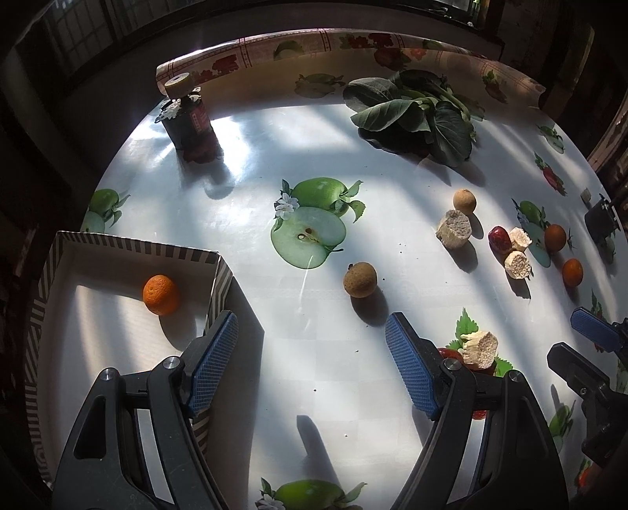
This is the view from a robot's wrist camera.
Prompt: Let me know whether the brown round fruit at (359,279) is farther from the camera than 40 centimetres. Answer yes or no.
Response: no

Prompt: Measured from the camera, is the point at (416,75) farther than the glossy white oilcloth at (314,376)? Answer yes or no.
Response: yes

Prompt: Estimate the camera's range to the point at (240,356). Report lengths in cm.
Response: 15.7 centimetres

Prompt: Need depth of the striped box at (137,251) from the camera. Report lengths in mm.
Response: 163 millimetres

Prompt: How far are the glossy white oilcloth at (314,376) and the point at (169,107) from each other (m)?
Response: 0.332 metres

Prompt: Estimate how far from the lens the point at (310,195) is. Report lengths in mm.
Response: 212 millimetres

